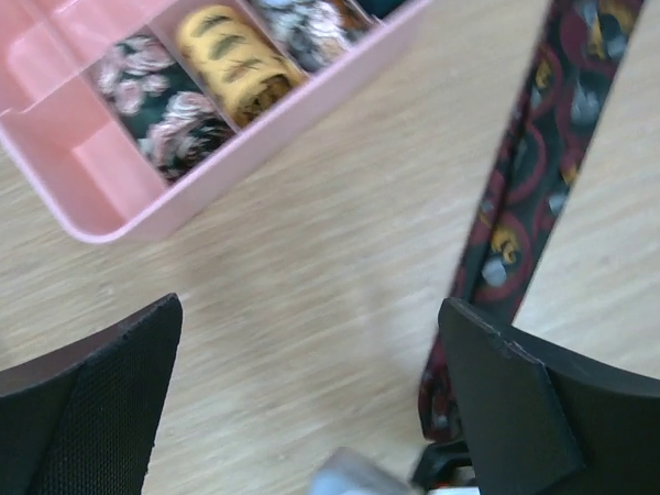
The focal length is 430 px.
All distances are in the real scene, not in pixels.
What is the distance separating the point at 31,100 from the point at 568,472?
428mm

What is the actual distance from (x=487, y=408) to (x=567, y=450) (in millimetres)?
36

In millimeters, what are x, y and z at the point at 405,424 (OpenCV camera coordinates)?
(58, 137, 332)

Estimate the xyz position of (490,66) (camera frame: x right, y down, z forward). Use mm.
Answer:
(133, -150, 361)

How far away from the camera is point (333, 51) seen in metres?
0.281

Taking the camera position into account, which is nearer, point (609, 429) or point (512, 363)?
point (609, 429)

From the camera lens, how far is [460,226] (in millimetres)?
348

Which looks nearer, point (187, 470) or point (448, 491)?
point (448, 491)

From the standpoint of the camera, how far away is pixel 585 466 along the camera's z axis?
0.073 meters

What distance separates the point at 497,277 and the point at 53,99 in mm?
351

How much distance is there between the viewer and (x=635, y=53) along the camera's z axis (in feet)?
1.187

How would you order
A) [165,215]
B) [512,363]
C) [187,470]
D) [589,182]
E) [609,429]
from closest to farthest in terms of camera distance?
[609,429], [512,363], [165,215], [187,470], [589,182]

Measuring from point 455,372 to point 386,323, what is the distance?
8.07 inches

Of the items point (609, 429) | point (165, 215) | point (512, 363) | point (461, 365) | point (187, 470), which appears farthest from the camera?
point (187, 470)

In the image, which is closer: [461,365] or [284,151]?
[461,365]

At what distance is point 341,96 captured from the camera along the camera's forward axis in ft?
1.110

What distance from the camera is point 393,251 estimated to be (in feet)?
1.135

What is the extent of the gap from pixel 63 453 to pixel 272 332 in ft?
0.866

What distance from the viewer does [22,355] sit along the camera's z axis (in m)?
0.339

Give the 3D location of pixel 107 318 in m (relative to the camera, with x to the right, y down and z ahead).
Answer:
(-0.179, 0.057, 0.341)

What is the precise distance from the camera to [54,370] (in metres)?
0.080

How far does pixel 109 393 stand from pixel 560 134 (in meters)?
0.371

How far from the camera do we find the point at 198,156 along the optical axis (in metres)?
0.296
